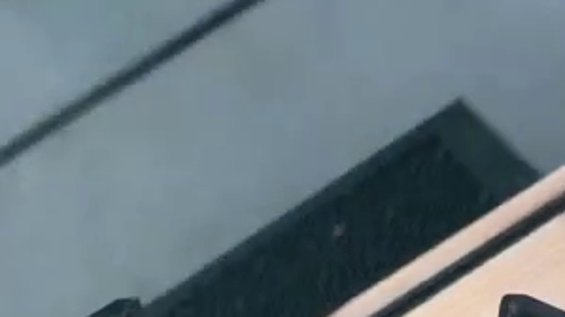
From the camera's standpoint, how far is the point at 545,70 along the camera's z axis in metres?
1.691

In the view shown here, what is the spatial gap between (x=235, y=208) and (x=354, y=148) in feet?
1.196

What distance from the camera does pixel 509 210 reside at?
541mm

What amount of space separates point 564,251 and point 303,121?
1329mm

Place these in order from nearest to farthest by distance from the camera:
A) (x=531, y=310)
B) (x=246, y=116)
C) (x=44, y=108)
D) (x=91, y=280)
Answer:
(x=531, y=310) → (x=91, y=280) → (x=246, y=116) → (x=44, y=108)

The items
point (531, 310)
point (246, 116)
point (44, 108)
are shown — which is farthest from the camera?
point (44, 108)

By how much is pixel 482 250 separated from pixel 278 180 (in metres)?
1.196

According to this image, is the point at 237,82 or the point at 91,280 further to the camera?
the point at 237,82

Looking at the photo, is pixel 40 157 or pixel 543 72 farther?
pixel 40 157

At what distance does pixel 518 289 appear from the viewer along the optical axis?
0.464 m

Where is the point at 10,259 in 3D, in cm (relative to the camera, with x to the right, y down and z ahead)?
(-80.8, 30.0, 176.3)

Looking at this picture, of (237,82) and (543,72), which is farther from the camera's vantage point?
(237,82)

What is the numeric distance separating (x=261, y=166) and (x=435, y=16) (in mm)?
701

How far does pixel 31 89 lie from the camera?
2144mm

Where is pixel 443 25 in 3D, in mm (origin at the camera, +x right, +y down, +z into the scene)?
(469, -386, 1859)

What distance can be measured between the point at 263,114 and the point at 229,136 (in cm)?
12.1

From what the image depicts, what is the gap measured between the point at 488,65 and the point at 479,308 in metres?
1.394

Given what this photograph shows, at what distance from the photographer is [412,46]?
1.844 meters

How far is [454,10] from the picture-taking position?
6.177 ft

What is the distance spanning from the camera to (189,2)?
2.194m

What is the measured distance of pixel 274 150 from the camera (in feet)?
5.738

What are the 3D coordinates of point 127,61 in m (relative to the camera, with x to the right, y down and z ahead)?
(-0.529, -0.326, 2.105)

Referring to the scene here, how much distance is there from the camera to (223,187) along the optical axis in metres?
1.719
